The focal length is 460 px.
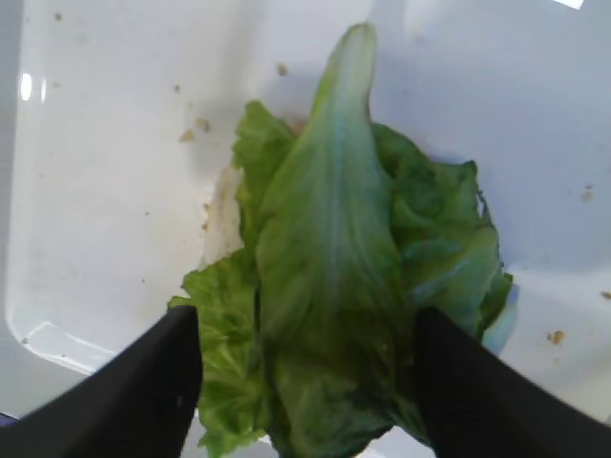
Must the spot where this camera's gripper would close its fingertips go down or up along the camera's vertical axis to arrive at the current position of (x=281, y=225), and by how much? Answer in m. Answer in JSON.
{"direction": "up", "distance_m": 0.030}

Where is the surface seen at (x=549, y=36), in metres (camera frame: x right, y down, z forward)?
(0.065, -0.048, 0.127)

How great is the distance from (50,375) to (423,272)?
17.0cm

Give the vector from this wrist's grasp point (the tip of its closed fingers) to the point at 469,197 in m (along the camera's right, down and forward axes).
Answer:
(0.045, -0.038, 0.010)

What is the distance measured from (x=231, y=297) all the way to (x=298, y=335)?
2.6 cm

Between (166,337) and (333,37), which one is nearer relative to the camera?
(166,337)

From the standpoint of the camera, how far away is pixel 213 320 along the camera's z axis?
0.130 meters

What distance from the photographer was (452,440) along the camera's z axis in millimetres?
93

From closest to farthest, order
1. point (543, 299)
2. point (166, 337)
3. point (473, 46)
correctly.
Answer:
point (166, 337) < point (473, 46) < point (543, 299)

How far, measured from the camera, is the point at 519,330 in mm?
163

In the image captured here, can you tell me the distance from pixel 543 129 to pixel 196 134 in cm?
10.6

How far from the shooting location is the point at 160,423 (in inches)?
3.62

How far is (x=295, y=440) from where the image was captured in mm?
109

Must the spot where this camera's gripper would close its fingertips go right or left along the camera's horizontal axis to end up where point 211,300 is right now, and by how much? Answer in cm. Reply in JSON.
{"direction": "left", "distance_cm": 2.7}

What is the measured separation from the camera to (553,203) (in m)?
0.144

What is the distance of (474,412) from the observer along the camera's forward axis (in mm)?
82

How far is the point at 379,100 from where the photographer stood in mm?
140

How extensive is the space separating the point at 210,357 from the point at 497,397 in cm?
7.8

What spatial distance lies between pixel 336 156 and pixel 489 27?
6.1 cm

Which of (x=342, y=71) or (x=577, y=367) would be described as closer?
(x=342, y=71)

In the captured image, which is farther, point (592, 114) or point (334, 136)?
point (592, 114)

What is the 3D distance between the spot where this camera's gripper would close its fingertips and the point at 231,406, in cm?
3.0

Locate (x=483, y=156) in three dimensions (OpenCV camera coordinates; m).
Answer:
(0.053, -0.018, 0.142)

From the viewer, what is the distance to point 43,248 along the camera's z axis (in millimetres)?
179

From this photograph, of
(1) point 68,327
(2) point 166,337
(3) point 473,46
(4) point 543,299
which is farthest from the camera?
(1) point 68,327

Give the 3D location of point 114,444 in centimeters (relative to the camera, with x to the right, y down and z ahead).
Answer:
(-2.9, 3.5, 7.1)

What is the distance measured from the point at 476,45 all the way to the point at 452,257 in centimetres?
6.0
